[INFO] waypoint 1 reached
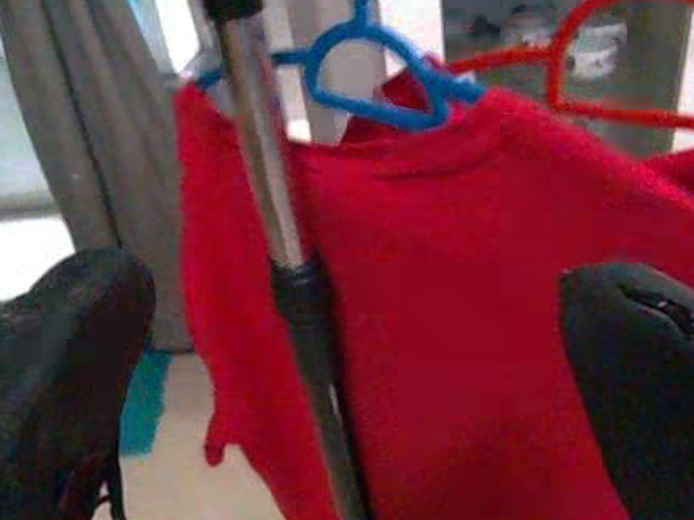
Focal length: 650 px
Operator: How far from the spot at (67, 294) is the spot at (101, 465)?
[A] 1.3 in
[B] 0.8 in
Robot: B
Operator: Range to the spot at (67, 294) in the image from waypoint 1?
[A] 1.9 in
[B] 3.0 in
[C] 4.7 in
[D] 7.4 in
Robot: B
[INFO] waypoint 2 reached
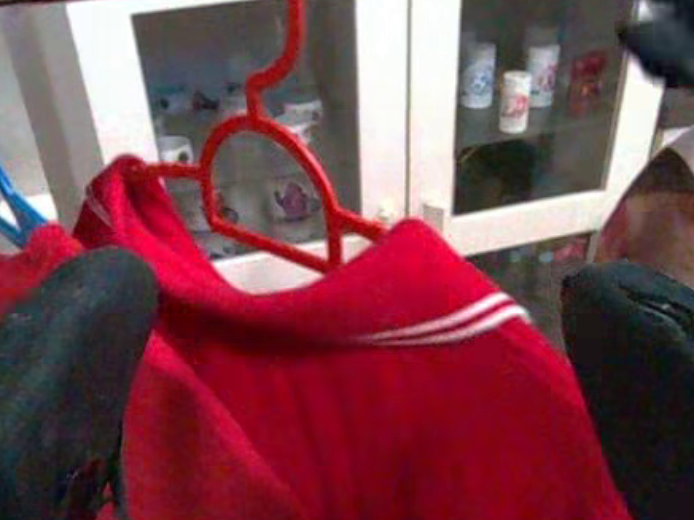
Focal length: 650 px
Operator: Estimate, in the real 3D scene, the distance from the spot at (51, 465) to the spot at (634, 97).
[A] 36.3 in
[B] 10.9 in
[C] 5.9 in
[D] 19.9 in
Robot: A
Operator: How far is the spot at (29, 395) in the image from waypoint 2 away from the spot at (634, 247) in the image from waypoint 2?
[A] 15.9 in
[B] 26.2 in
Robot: A
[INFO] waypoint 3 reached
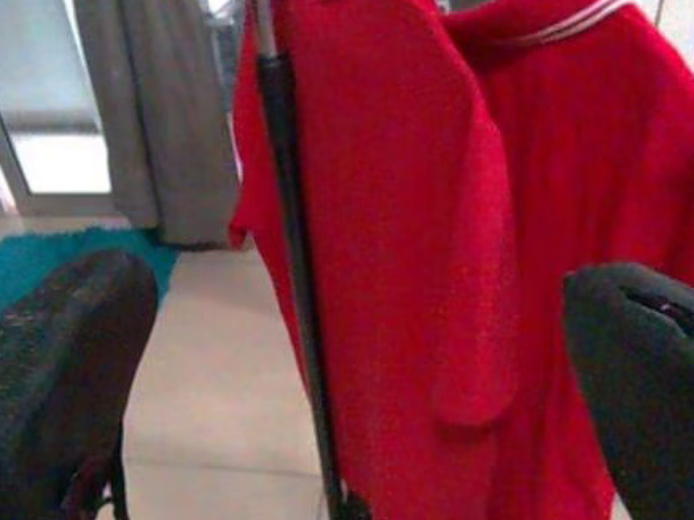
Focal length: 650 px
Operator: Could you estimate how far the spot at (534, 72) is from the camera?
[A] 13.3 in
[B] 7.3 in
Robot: A
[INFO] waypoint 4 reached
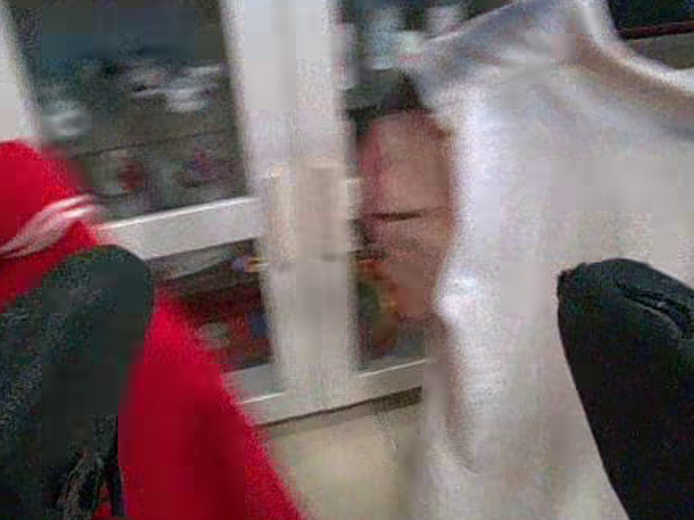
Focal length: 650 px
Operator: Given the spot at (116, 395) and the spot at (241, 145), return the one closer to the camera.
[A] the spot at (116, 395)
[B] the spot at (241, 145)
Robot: A
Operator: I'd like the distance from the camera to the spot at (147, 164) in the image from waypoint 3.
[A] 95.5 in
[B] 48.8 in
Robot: B
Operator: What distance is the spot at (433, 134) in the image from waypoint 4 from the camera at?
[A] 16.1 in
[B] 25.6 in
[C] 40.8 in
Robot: A
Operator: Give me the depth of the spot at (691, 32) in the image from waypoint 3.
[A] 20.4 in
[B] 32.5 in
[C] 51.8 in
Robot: B
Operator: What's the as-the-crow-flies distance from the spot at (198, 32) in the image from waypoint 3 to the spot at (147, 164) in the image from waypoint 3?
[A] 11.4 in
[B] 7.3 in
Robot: A
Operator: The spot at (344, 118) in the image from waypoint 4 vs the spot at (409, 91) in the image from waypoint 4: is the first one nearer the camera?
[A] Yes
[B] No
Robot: B
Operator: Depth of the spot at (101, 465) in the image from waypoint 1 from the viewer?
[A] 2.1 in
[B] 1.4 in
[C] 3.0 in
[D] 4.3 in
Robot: C
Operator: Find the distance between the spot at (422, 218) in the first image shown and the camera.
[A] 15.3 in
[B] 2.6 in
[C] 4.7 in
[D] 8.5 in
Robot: D
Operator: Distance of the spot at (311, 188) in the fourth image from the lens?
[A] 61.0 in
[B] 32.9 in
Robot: B
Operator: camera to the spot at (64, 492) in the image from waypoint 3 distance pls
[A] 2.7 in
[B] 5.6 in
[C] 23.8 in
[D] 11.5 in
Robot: A
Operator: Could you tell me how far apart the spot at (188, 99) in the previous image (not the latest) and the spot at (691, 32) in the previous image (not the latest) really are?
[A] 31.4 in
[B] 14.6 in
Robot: A
